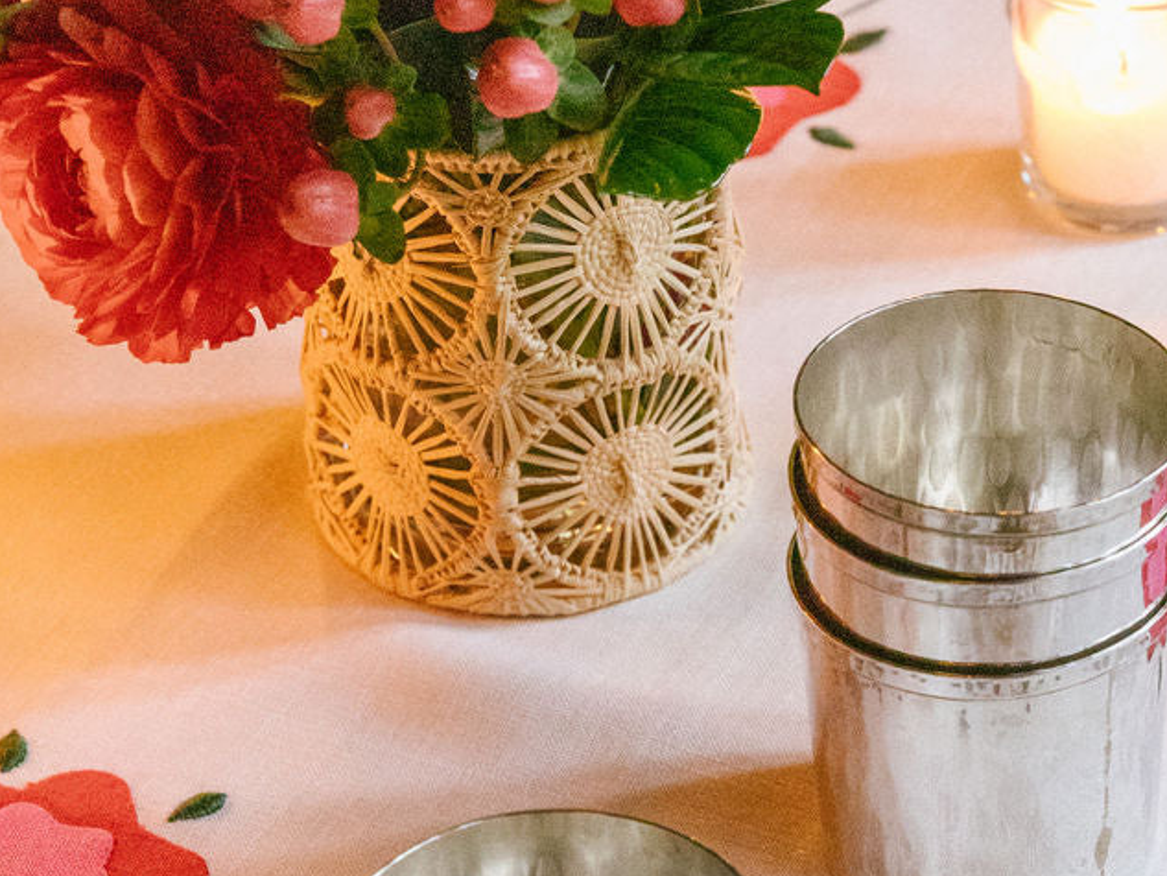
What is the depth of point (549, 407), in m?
0.841
